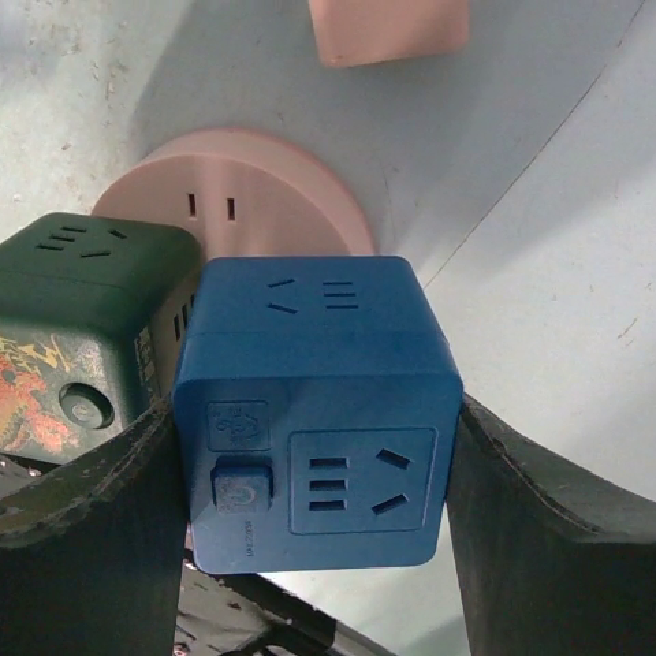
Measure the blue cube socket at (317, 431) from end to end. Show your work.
Actual size ≈ 7.6 cm
Edge pixels: (314, 258), (321, 568)
Apparent size = √((321 - 314)² + (568 - 258)²) = 310 px
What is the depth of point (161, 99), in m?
0.196
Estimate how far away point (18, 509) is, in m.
0.077
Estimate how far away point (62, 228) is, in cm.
17.7
